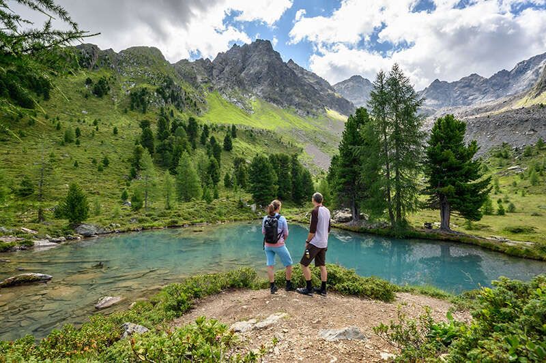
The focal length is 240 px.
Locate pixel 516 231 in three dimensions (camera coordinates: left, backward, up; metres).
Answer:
(-23.41, -23.11, -4.85)

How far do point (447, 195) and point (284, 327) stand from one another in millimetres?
25355

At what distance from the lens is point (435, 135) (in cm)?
2558

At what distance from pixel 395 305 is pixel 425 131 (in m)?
25.0

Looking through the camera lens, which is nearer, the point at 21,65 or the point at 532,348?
the point at 532,348

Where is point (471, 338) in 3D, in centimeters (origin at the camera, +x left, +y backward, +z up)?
(-249, -302, -198)

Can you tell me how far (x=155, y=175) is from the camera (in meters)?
47.4

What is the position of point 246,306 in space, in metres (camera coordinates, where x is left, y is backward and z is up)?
(0.87, -7.79, -4.06)

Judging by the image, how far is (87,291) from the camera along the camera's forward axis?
12.4 meters

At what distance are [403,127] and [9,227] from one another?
45.0 metres

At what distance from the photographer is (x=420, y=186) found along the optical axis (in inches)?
1059

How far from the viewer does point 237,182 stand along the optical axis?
71438 mm

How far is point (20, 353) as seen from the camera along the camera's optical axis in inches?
191

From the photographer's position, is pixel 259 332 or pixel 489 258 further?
pixel 489 258

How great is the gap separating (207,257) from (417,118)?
26.1 meters

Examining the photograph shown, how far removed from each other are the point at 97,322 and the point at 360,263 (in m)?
15.7

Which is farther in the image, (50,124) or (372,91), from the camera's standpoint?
(50,124)

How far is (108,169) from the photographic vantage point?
209 feet

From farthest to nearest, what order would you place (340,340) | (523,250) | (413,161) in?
(413,161) → (523,250) → (340,340)

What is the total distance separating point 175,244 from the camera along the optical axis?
993 inches

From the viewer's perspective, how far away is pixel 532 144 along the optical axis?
72688 mm

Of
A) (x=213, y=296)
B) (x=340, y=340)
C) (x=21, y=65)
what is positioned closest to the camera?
(x=21, y=65)

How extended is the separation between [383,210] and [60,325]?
29400 millimetres
